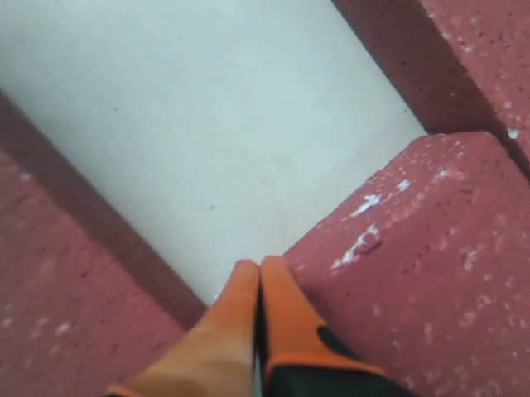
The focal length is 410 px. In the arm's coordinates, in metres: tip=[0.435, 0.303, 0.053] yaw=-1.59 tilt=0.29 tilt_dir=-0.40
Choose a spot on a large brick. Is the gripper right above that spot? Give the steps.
Large brick: at (415, 269)
Where the gripper would land: (244, 236)
Offset right in the picture ≈ 0.060 m
Offset up in the picture ≈ -0.003 m
Picture right, in the arm's axes = (cos(yaw), sin(yaw)) = (cos(-1.59), sin(-1.59)) = (-0.019, -1.000)
Picture up, in the arm's axes = (-sin(yaw), cos(yaw)) = (1.000, -0.019)
Move = offset right × picture right + offset up × picture up = 0.060 × (-0.019, -1.000) + (-0.003) × (1.000, -0.019) = (-0.004, -0.060) m
Target = tip + move = (0.435, 0.303) + (-0.004, -0.060) = (0.431, 0.243) m
Length of the move = √((-0.004)² + (-0.060)²) = 0.060 m
Lined up (within 0.02 m)? 0.060 ≥ 0.02, so no
